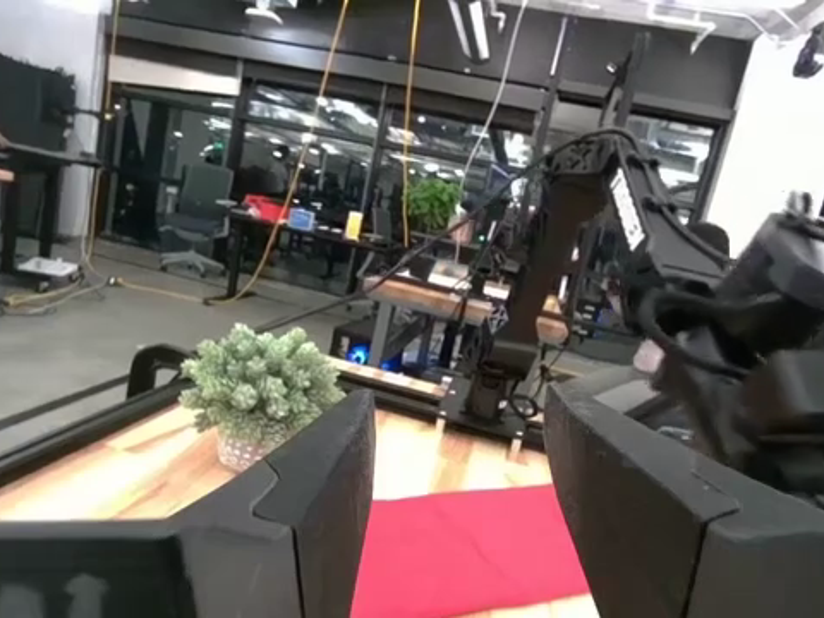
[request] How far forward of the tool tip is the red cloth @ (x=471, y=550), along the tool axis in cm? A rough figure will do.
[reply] Approximately 29 centimetres.
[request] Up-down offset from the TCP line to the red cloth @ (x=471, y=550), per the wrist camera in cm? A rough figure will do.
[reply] 31 centimetres down.
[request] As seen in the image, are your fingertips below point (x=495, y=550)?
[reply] No.
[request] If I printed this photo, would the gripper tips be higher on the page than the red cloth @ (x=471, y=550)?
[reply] Yes.
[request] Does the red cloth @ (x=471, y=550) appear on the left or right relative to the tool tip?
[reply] Right.
